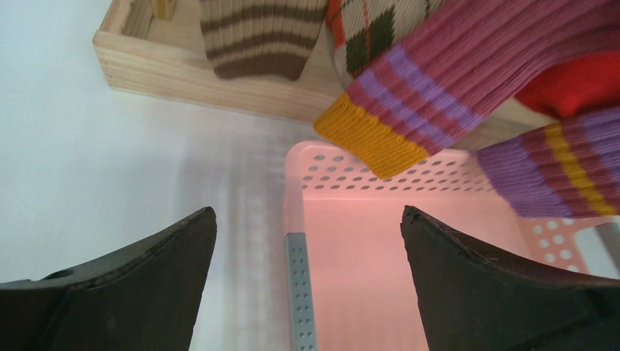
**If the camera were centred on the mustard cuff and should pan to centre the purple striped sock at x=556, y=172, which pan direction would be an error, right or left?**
Left

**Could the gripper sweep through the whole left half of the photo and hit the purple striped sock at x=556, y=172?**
No

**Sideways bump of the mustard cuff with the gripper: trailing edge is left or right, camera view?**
Left

